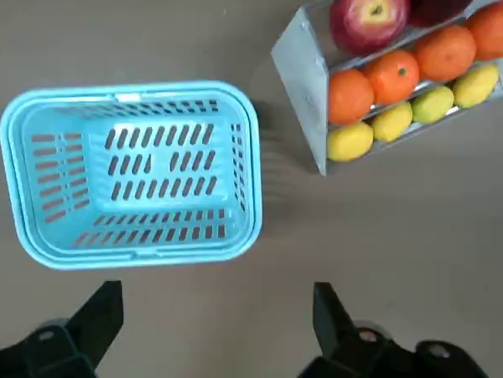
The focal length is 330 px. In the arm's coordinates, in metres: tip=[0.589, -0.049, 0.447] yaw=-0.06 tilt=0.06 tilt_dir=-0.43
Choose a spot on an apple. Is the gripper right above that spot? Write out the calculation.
Apple: at (370, 12)
Spot straight below the gripper: (223, 173)
Error right in the picture ~ 0.150 m
Error up in the picture ~ 0.192 m
Picture right, in the arm's axes = (cos(yaw), sin(yaw)) = (cos(-0.06), sin(-0.06)) = (0.998, -0.060)
Picture up, in the arm's axes = (-sin(yaw), cos(yaw)) = (0.060, 0.998)
Move = error right * picture right + error up * picture up = 0.150 * (0.998, -0.060) + 0.192 * (0.060, 0.998) = (0.161, 0.183) m
Target = tip + move = (0.589, -0.049) + (0.161, 0.183) = (0.750, 0.134) m
Distance to move = sqrt(0.161**2 + 0.183**2) = 0.244 m
Lined up (within 0.02 m)? 0.244 >= 0.02, so no
